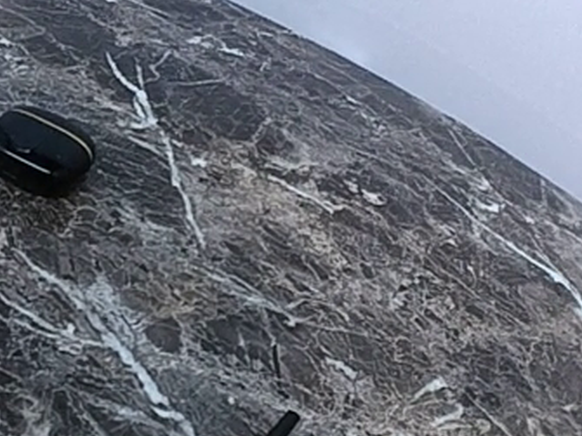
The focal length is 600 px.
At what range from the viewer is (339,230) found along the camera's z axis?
328mm

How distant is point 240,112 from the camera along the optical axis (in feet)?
1.23

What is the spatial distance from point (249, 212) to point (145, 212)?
0.06 m

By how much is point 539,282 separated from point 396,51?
0.790ft

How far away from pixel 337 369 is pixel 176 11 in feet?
1.04

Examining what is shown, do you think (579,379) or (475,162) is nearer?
(579,379)

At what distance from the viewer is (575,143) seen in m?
0.50

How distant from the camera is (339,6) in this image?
1.656ft

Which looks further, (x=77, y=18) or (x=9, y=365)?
(x=77, y=18)

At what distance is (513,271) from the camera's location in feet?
1.21

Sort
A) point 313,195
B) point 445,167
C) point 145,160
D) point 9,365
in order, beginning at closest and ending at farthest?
point 9,365, point 145,160, point 313,195, point 445,167

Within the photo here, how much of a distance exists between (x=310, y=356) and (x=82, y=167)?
135 millimetres

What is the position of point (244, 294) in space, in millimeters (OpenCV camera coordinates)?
(-21, 35, 269)

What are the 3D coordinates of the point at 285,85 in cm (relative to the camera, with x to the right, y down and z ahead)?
(-0.2, -9.4, 42.2)

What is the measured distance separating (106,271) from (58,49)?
0.607 ft

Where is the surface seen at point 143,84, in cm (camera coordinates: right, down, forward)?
(-9.0, -8.4, 35.8)

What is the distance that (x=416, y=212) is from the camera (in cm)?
36.9

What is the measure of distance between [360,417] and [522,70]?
360 mm

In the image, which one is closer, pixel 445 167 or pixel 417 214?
pixel 417 214

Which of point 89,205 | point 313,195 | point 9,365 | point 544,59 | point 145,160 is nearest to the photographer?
point 9,365

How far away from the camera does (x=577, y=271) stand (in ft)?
1.33

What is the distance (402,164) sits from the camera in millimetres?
406

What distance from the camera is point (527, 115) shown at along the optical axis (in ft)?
1.64
